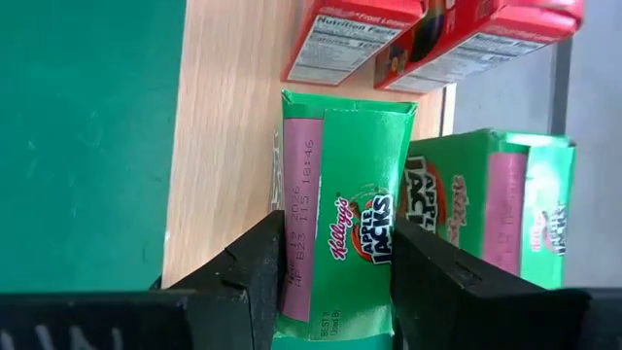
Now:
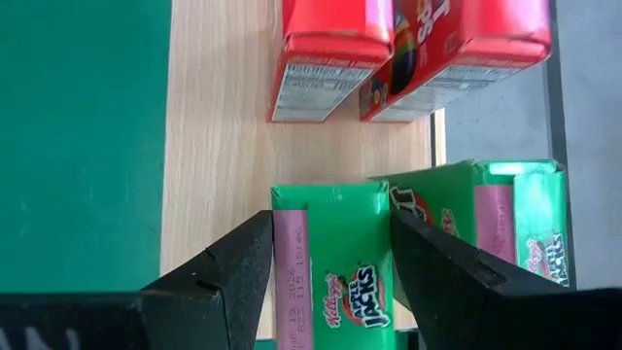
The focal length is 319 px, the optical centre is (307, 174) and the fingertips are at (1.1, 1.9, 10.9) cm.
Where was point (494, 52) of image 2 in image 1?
[525, 21]
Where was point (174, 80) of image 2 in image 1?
[190, 27]
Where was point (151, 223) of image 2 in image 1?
[157, 172]
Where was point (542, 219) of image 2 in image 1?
[550, 190]
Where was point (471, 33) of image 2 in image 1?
[505, 0]
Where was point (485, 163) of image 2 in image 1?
[502, 133]
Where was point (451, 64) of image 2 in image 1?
[479, 32]
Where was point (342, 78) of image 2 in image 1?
[369, 37]
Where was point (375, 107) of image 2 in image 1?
[392, 75]
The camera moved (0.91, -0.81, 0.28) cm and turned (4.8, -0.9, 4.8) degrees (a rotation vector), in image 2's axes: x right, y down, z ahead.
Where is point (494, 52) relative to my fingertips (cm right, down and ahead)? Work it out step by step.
Same point in image 1: (525, 21)
Lens distortion: small
Corrected for the turn = (525, 21) rotated by (-4.8, 0.9, -4.8) degrees = (512, 34)
Shift in x = 512 - 494 = 18 px
Pixels from centre = 512 - 307 = 205 px
Depth = (focal length * move right - pixels from centre * move ahead) / shift = (319 * 0.91 - 205 * 0.28) / 18 = (290.29 - 57.4) / 18 = 232.89 / 18 = 12.9 cm
Right of the camera = (x - centre x) * depth / focal length = (494 - 307) * 12.9 / 319 = 7.6 cm
Down from the camera = (y - centre y) * depth / focal length = (52 - 174) * 12.9 / 319 = -4.9 cm
From the fingertips = (right, down, depth) - fingertips = (7.6, -4.9, 12.9) - (1.1, 1.9, 10.9) = (6.5, -6.8, 2.0) cm
Between the fingers? no
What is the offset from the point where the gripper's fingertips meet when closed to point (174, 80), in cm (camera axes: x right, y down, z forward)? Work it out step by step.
Same point in image 1: (190, 27)
Lens distortion: small
Corrected for the turn = (190, 27) rotated by (-4.8, 0.9, -4.8) degrees = (189, 69)
Shift in x = 189 - 174 = 15 px
Pixels from centre = 189 - 307 = -118 px
Depth = (focal length * move right - pixels from centre * move ahead) / shift = (319 * 0.91 - (-118) * 0.28) / 15 = (290.29 - (-33.04)) / 15 = 323.33 / 15 = 21.6 cm
Right of the camera: about -9.1 cm
Down from the camera: about -6.4 cm
From the fingertips = (right, down, depth) - fingertips = (-9.1, -6.4, 21.6) - (1.1, 1.9, 10.9) = (-10.2, -8.3, 10.7) cm
Between the fingers? no
